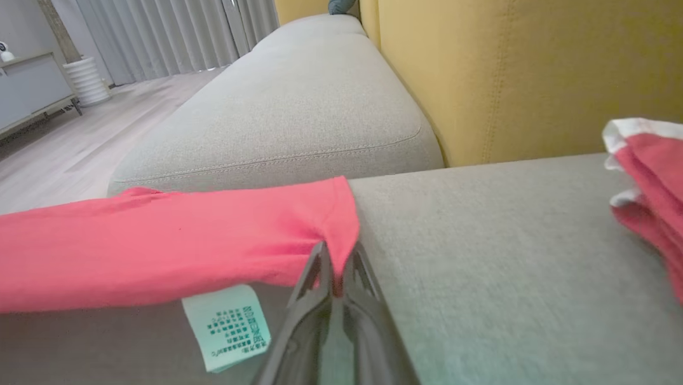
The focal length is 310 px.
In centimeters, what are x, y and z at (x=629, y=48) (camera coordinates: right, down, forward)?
(30.2, -15.1, 33.6)

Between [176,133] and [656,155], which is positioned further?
[176,133]

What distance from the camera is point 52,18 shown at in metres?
2.69

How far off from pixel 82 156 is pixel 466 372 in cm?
220.6

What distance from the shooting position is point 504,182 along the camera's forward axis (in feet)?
0.86

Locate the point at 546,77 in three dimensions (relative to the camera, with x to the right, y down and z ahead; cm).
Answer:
(22.5, -12.6, 35.9)

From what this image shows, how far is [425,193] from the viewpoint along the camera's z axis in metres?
0.26

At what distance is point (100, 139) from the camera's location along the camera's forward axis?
1.93 m

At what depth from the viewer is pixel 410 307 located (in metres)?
0.16

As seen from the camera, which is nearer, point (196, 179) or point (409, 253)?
point (409, 253)

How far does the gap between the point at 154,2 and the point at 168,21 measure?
0.643ft

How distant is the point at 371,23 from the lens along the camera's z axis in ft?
4.90

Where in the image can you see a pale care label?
(227, 324)

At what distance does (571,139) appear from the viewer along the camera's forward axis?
39.1 centimetres

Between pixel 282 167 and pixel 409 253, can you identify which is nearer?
pixel 409 253

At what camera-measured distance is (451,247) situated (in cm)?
19.4

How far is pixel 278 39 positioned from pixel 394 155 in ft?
4.12

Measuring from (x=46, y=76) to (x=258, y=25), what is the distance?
75.52 inches
